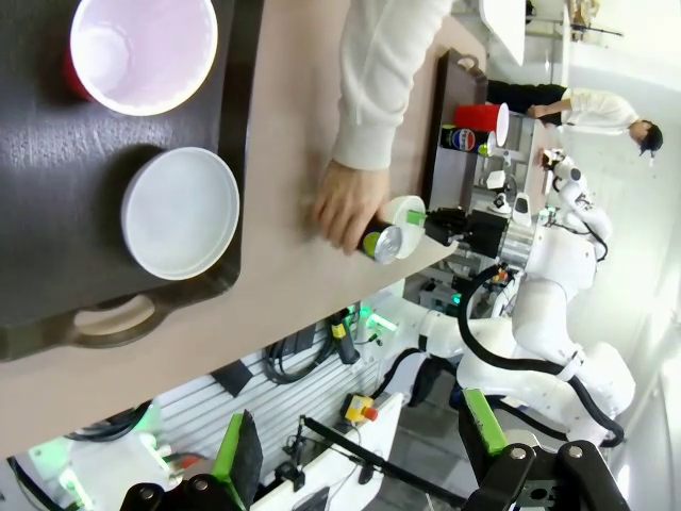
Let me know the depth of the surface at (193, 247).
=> around 357 mm
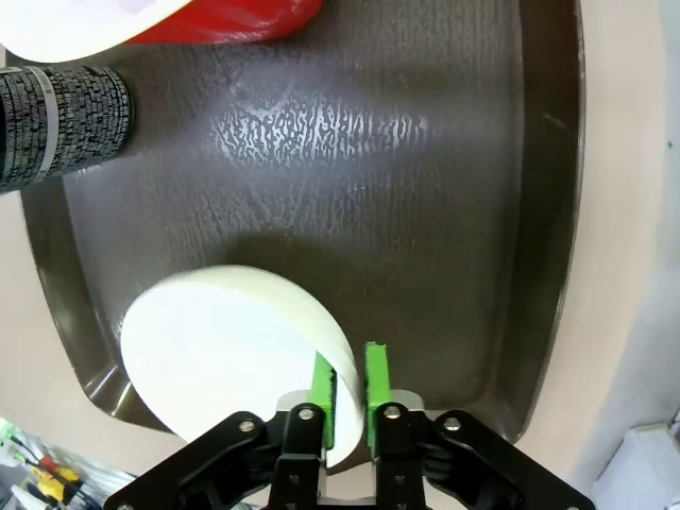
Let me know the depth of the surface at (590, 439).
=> around 218 mm
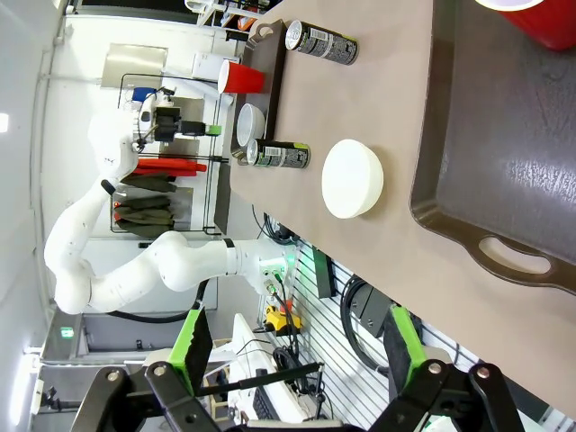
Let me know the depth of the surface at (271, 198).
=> around 825 mm
